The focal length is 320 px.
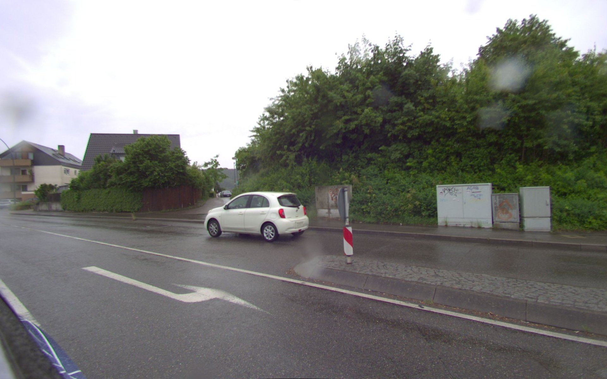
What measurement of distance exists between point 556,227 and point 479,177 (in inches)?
153

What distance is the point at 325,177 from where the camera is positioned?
17.1 metres

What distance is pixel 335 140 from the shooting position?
18.9m

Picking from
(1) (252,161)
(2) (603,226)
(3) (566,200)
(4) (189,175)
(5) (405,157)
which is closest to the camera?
(2) (603,226)

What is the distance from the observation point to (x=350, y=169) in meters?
17.0

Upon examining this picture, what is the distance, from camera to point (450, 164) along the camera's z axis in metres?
15.7

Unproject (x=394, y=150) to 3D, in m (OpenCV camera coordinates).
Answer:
(4.63, -1.82, 15.34)

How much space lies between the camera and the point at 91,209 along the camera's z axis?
25.6 meters

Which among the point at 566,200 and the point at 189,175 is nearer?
the point at 566,200

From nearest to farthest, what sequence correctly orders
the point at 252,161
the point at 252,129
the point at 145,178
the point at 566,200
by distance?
the point at 566,200
the point at 145,178
the point at 252,129
the point at 252,161

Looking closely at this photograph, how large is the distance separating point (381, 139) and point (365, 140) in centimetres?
83

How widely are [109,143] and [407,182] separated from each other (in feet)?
123

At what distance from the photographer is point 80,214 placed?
26662mm

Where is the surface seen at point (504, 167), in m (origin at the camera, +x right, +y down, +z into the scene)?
(8.90, -0.88, 13.67)

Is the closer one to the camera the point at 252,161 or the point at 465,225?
the point at 465,225

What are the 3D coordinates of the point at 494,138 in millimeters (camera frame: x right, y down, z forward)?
(8421, -2084, 13545)

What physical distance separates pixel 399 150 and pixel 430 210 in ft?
11.9

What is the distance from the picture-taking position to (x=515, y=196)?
1067 centimetres

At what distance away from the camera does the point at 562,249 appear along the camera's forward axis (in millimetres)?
8055

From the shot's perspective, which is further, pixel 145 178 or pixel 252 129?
pixel 252 129

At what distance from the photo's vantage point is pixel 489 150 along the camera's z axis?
46.2 feet

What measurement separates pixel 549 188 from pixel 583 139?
5278 millimetres

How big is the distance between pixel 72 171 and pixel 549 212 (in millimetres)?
73192
